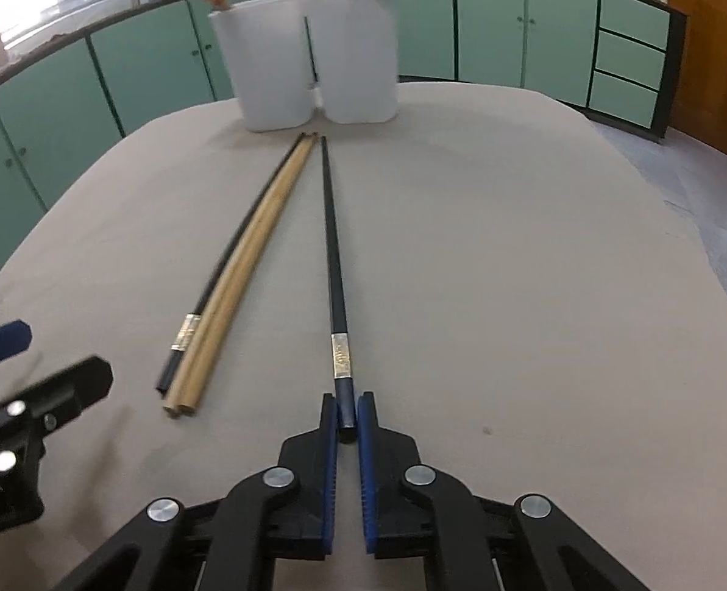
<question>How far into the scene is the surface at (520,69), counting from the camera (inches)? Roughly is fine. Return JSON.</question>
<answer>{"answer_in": 61}</answer>
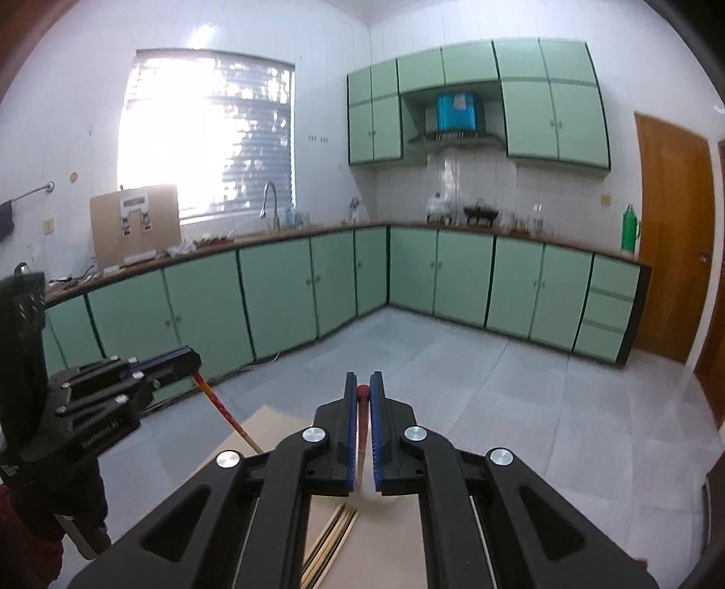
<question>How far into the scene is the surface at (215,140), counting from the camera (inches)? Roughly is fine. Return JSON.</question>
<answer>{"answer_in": 59}</answer>
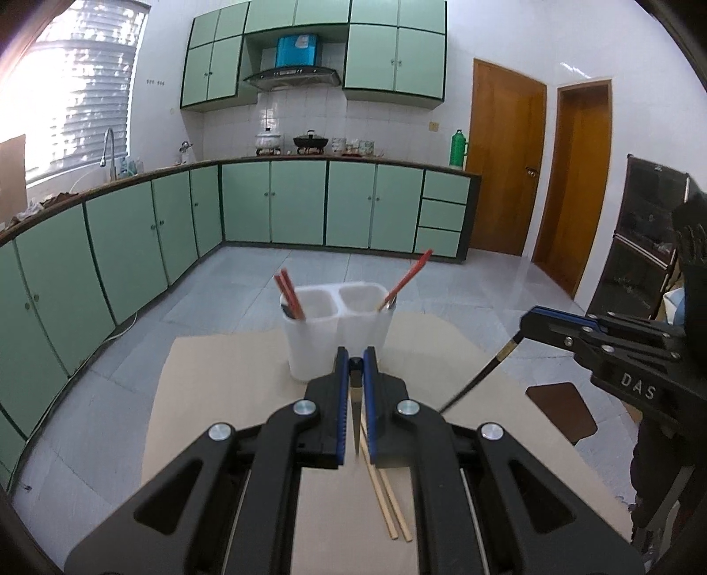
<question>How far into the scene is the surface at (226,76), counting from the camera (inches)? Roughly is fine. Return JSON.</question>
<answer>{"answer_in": 62}</answer>
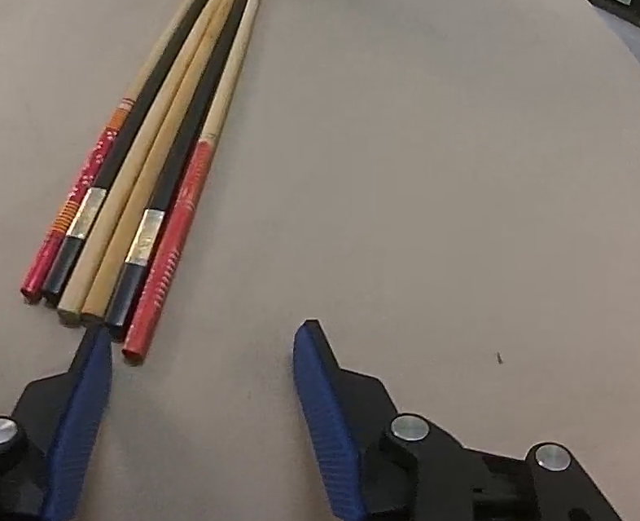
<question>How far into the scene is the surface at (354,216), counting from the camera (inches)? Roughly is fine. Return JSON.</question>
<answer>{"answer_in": 6}</answer>
